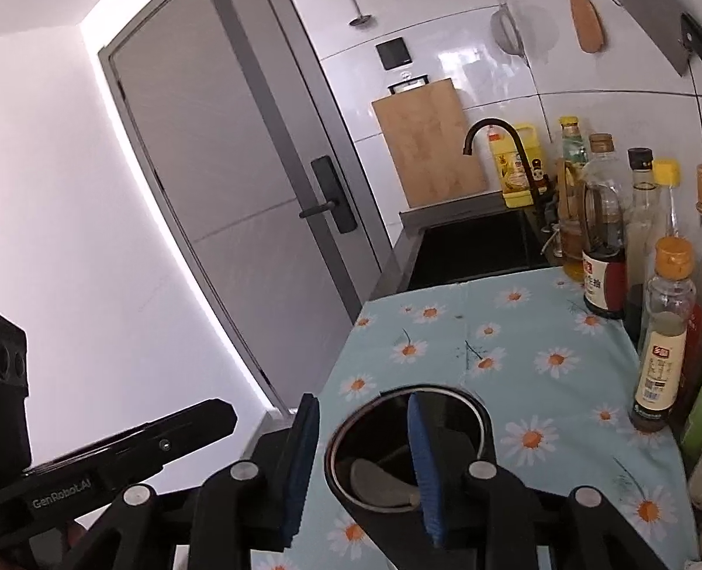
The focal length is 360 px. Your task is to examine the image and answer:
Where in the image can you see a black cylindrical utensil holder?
[406, 466]

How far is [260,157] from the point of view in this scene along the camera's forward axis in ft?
4.043

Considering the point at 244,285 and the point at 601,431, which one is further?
the point at 244,285

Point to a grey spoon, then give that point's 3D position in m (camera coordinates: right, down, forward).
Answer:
(380, 480), at (0.019, 0.133, 0.218)

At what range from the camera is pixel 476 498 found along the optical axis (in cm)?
6.9

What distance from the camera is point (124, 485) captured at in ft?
0.327

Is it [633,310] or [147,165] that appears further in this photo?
[147,165]

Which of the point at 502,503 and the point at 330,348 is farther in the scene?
the point at 330,348

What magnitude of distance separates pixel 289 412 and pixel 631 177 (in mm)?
1907

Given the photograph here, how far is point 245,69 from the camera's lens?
3.504ft

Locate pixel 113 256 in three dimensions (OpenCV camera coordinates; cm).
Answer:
(-98.3, -14.0, 124.9)

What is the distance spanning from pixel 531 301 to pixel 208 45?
1340 mm

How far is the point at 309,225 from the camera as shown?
1316 mm

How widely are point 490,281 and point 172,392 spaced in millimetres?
1374

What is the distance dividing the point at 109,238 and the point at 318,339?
3.367ft

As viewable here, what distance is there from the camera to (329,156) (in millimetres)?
1156

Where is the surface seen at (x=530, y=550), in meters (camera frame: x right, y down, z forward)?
(0.034, 0.050, 0.048)

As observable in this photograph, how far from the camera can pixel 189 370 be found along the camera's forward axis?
59.34 inches

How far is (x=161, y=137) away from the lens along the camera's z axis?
1277 millimetres
